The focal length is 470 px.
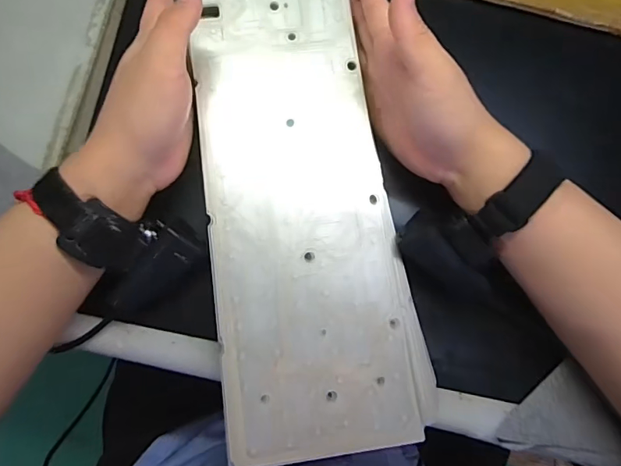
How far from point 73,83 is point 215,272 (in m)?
0.204

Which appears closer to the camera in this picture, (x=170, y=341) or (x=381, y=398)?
(x=381, y=398)

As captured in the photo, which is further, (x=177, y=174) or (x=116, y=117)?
(x=177, y=174)

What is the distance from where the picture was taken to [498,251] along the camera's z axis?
33.3 cm

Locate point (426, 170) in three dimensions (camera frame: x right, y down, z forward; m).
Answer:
(0.082, -0.045, 0.336)

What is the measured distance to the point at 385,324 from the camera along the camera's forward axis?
0.327 m

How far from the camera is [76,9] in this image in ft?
1.273

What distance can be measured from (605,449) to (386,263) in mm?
213

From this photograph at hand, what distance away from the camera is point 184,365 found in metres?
0.351

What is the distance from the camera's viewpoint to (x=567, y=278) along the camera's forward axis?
0.302 metres

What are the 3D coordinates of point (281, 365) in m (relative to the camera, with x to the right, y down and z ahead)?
(-0.020, 0.087, 0.318)

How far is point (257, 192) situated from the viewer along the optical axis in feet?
1.081

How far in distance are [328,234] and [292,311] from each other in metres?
0.058

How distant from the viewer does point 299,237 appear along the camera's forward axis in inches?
12.95

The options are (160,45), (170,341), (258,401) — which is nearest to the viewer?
(160,45)

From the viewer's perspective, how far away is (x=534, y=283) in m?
0.325

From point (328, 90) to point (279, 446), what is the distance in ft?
0.808

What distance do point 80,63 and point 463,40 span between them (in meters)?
0.320

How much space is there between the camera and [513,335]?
1.235 feet

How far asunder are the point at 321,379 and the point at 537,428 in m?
0.165

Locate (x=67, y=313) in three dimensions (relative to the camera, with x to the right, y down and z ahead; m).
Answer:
(-0.163, 0.053, 0.314)

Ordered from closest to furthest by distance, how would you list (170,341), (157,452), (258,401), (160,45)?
(160,45), (258,401), (170,341), (157,452)

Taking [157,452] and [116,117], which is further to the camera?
[157,452]
